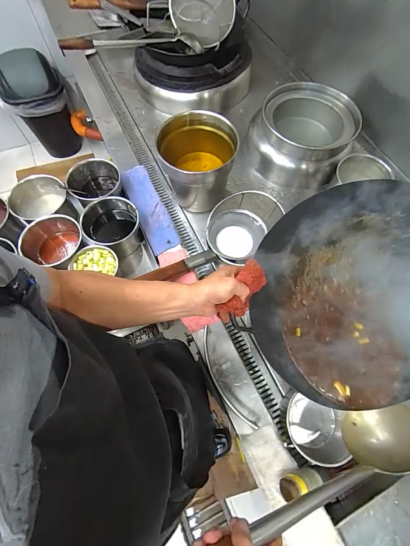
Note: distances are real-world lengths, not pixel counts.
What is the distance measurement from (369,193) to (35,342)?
1.762 ft

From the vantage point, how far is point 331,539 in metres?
0.491

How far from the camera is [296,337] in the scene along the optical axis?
0.547 m

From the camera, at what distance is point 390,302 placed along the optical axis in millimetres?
570

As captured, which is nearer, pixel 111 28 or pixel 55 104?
pixel 111 28

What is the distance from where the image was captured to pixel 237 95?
1.146m

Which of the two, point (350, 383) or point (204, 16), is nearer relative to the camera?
point (350, 383)

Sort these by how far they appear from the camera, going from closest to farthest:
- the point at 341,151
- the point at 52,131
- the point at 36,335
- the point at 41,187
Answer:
the point at 36,335, the point at 41,187, the point at 341,151, the point at 52,131

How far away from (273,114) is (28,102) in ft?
4.492

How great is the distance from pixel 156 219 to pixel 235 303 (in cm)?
47.6

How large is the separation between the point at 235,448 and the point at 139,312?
3.815 ft

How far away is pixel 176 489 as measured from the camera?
1.004 feet

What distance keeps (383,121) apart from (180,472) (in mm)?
1307

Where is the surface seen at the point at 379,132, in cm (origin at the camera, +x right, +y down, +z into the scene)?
(70.7, -57.3, 105.3)

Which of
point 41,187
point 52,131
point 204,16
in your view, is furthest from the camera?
point 52,131

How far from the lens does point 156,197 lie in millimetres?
823

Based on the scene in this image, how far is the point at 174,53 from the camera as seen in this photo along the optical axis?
0.969m

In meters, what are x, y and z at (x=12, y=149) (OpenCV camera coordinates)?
(-1.383, -0.893, 1.865)

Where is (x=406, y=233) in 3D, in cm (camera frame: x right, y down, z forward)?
(42.2, -8.3, 54.2)

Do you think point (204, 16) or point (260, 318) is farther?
point (204, 16)

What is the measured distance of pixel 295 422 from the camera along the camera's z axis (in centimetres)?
66.9

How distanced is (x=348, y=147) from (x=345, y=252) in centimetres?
52.4

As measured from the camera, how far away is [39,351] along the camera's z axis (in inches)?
8.28
